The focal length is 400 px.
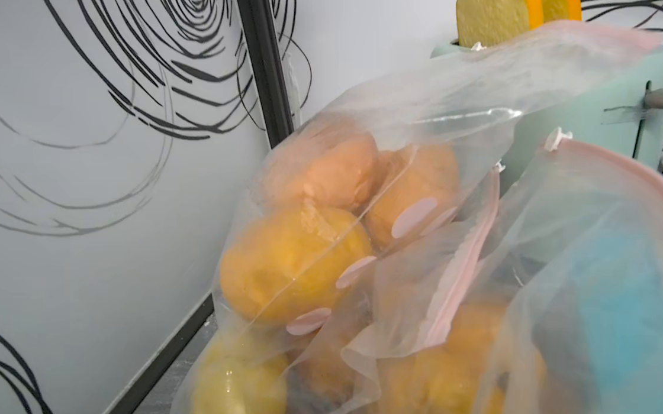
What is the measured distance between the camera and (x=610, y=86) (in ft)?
0.863

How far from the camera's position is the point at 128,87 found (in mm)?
380

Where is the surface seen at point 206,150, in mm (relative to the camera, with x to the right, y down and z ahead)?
(-138, -58, 471)

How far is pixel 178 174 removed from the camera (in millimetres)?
433

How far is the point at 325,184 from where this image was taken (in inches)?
9.46

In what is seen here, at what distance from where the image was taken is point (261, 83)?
559 millimetres

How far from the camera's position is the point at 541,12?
12.23 inches

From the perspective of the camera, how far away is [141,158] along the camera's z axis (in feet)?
1.283

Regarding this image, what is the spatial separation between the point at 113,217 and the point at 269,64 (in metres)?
0.280

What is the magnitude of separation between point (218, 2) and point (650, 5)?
18.91 inches

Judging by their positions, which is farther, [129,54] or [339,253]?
[129,54]

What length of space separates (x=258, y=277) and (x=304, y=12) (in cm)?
44.2

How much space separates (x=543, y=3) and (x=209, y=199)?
0.381m

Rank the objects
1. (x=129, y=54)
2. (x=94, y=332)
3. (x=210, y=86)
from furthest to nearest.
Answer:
(x=210, y=86) > (x=129, y=54) > (x=94, y=332)

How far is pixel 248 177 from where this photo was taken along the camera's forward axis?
0.544 m

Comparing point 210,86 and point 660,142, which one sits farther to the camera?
point 210,86

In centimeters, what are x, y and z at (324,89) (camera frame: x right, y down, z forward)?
(-0.7, -15.7, 58.9)

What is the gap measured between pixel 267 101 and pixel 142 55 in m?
0.193

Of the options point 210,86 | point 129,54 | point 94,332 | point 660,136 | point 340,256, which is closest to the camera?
point 340,256

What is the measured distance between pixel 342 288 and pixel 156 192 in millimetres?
270

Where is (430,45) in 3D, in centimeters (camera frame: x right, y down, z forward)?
(12.8, -19.1, 51.1)

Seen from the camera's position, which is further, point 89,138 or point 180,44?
point 180,44

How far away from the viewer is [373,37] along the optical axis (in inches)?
21.06
